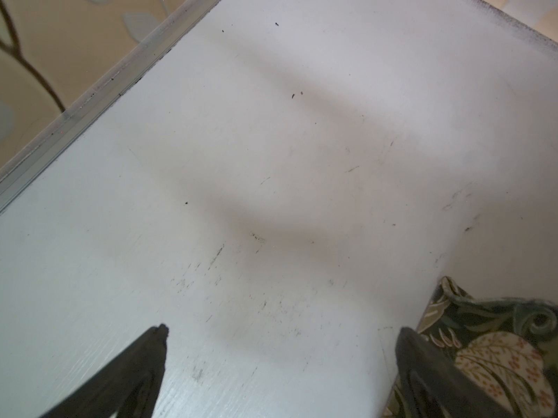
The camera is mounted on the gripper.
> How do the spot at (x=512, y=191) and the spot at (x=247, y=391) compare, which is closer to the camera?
The spot at (x=247, y=391).
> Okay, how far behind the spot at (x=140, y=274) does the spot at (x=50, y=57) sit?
1.6 in.
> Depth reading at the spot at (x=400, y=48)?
9.8 in.
